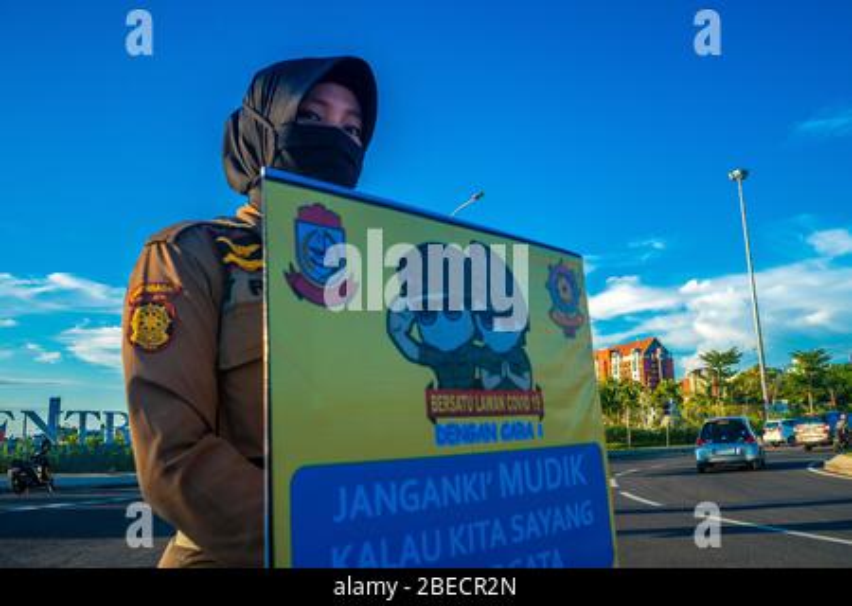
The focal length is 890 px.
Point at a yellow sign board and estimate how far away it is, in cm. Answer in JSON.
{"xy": [426, 391], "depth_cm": 150.9}
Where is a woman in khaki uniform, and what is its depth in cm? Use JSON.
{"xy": [226, 315], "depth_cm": 144.5}
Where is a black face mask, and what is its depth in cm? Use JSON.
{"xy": [319, 154], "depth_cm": 172.9}
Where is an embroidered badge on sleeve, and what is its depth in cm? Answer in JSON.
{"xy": [152, 315], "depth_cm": 137.2}
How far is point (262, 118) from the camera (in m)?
1.707
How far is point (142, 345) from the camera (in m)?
1.354
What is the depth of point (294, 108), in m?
1.684
